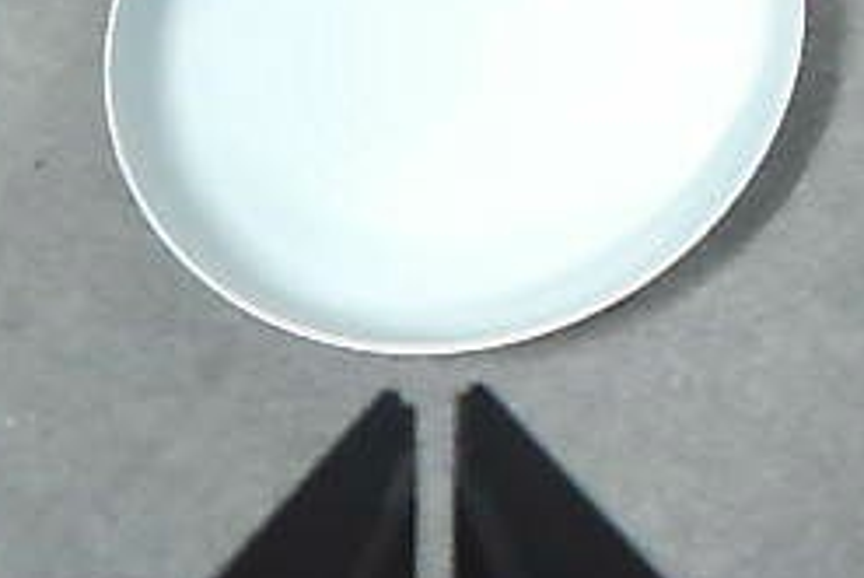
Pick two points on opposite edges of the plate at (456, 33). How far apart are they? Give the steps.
Physical size: about 18.4 cm
Edges: (106, 38), (799, 38)
Size in pixels = 799 - 106 = 693 px
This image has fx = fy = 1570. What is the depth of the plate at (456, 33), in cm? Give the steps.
Depth = focal length * physical size / size in pixels = 1570 * 18.4 / 693 = 41.7 cm
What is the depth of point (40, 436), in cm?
39.9
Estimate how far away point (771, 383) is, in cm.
36.8
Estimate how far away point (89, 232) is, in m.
0.42
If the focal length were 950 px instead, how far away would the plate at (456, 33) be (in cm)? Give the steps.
Depth = focal length * physical size / size in pixels = 950 * 18.4 / 693 = 25.2 cm
